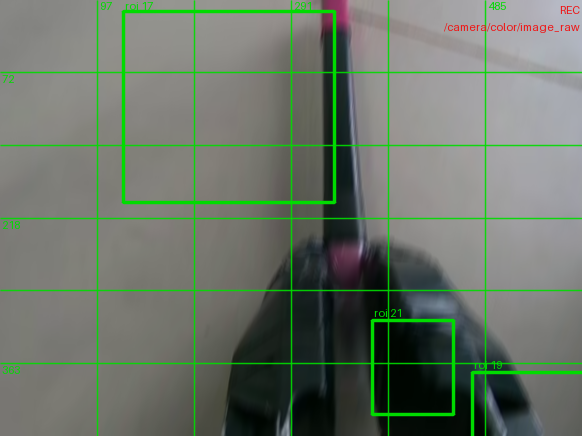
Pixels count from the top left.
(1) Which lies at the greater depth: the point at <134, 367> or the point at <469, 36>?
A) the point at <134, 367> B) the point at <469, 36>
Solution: B) the point at <469, 36>
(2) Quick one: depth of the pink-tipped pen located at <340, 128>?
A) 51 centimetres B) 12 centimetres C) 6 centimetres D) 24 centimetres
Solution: B) 12 centimetres
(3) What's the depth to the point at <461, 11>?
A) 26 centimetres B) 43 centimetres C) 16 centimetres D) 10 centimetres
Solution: C) 16 centimetres
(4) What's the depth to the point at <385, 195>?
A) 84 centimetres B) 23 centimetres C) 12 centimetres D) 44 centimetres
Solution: C) 12 centimetres
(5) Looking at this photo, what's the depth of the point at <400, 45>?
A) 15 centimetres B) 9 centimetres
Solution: A) 15 centimetres
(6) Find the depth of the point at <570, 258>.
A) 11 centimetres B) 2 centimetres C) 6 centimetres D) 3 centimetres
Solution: A) 11 centimetres
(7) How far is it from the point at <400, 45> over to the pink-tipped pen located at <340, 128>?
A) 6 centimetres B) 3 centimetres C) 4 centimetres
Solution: A) 6 centimetres
